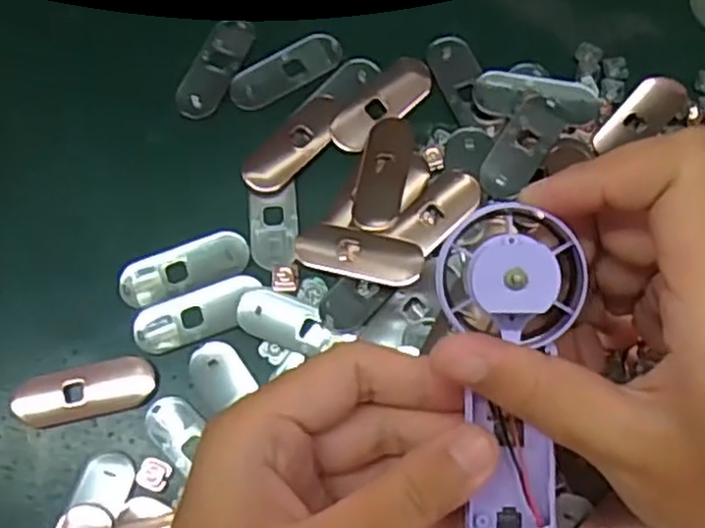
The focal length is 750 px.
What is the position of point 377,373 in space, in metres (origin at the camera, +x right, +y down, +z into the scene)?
(0.007, 0.031, 0.212)

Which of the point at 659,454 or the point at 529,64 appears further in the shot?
the point at 529,64

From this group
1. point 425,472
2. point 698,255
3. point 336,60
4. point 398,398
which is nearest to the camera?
point 698,255

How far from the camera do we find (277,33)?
1.056 ft

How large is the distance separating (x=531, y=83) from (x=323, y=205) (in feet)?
0.322

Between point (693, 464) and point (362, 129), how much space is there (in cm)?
17.9

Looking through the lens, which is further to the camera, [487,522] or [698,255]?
[487,522]

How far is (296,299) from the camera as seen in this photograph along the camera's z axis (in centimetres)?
28.0

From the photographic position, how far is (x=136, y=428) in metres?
0.270

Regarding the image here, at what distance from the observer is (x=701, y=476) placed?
18.1cm

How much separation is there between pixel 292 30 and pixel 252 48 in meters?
0.019

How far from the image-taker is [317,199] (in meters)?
0.297

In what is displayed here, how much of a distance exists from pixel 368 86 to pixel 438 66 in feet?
0.101

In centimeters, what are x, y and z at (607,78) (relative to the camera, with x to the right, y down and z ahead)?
(10.6, -7.7, 31.1)

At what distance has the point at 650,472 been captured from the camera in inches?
7.38

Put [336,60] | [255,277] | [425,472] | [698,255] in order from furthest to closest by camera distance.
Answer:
[336,60]
[255,277]
[425,472]
[698,255]

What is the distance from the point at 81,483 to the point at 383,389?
0.123 m

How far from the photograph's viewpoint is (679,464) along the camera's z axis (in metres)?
0.184

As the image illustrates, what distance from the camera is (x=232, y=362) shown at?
27.5 cm

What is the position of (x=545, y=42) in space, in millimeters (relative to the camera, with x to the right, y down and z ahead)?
(81, -93, 316)

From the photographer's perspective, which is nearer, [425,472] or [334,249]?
[425,472]

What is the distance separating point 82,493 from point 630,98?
0.260 m

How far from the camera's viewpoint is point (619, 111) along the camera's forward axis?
306mm
